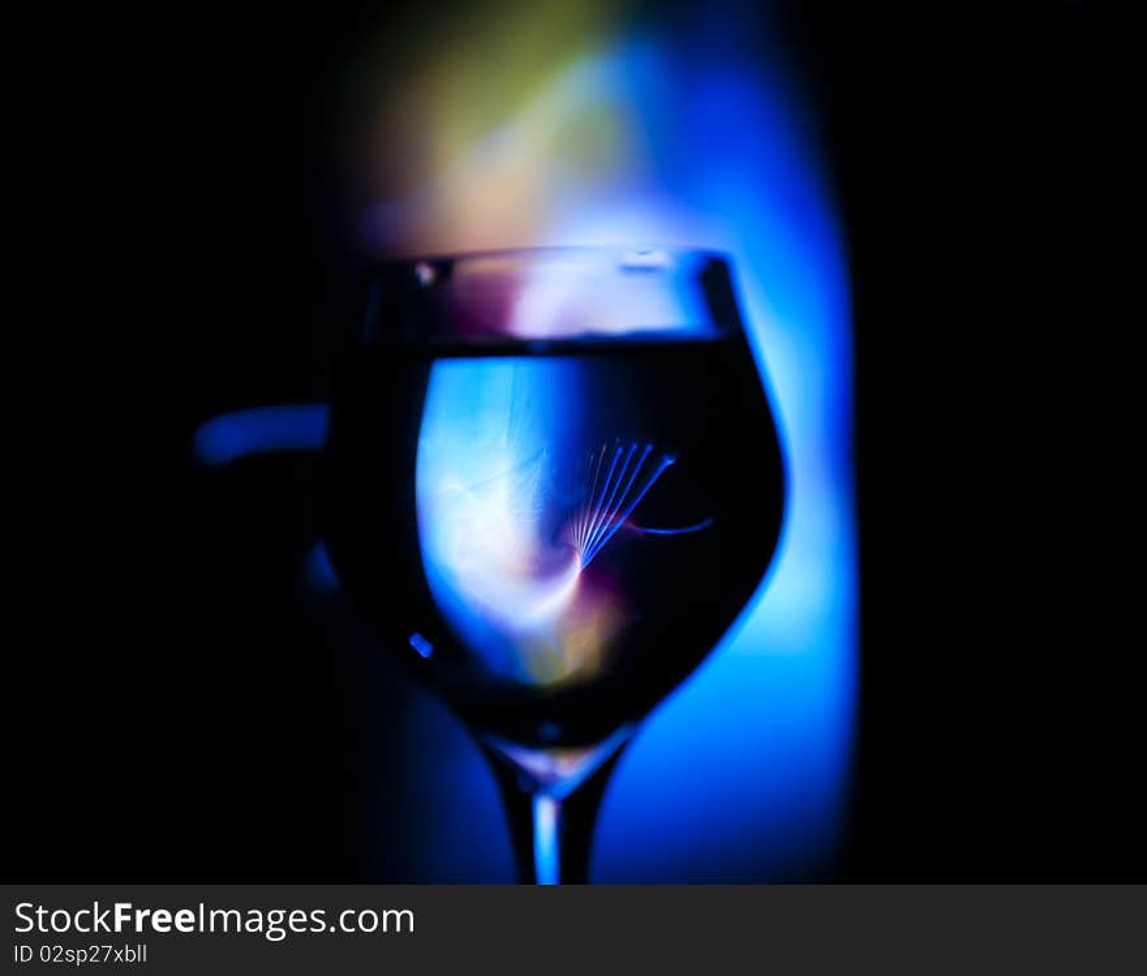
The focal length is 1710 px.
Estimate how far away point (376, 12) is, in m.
0.434
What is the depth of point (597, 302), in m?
0.314
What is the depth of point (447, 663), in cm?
31.0
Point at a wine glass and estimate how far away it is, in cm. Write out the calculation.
Position in the image: (553, 499)
Edges: (548, 880), (553, 249)
Size in the image = sqrt((553 - 548)^2 + (880 - 249)^2) = 631 px
Physical size ≈ 11.3 cm
Distance from the camera = focal length * physical size / size in the image = 1710 * 11.3 / 631 = 30.6 cm
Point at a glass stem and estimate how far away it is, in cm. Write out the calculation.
Position in the image: (551, 822)
Edges: (550, 786), (554, 884)
Size in the image = sqrt((554 - 550)^2 + (884 - 786)^2) = 98 px
Physical size ≈ 1.9 cm
Distance from the camera = focal length * physical size / size in the image = 1710 * 1.9 / 98 = 33.2 cm
